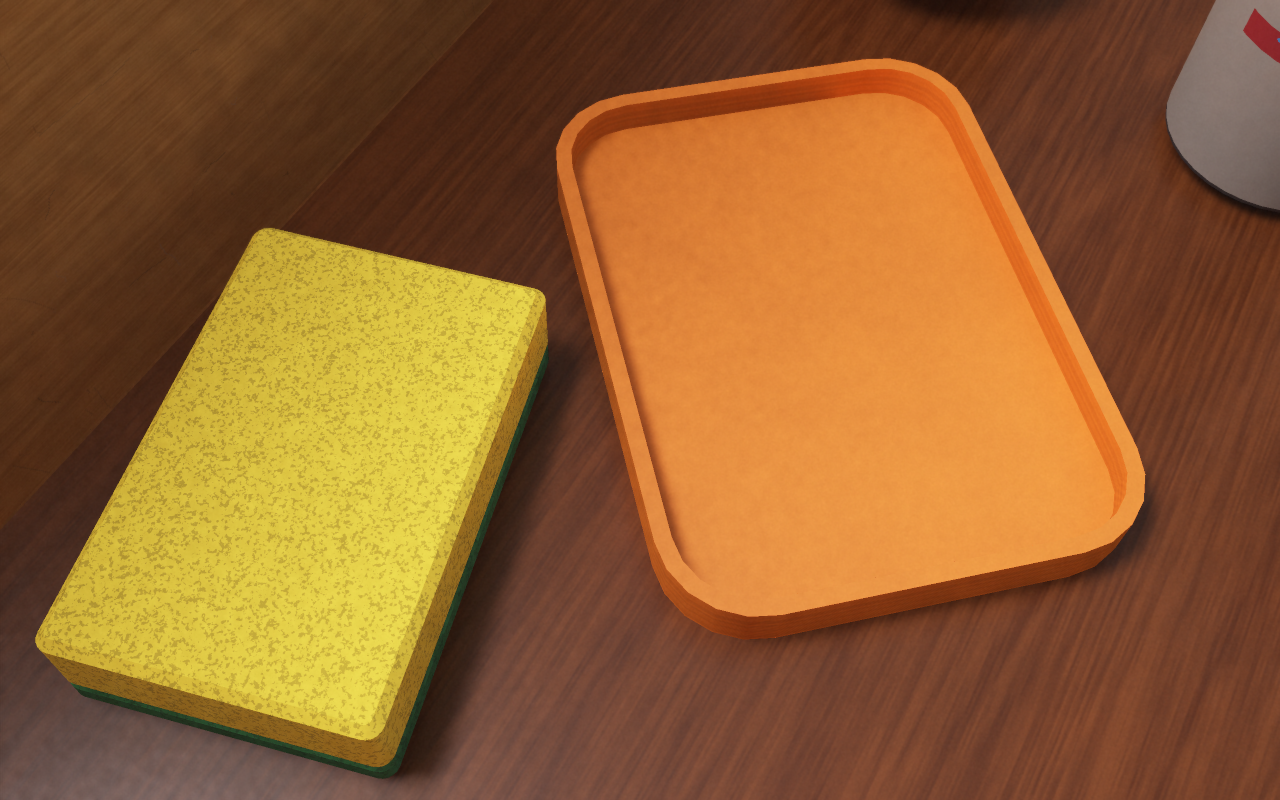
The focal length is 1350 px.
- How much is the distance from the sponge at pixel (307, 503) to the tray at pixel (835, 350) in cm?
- 12.1 centimetres
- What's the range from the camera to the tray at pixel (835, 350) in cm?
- 30.3 centimetres
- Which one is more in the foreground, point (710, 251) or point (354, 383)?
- point (354, 383)
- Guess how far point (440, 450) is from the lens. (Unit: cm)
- 26.1 centimetres
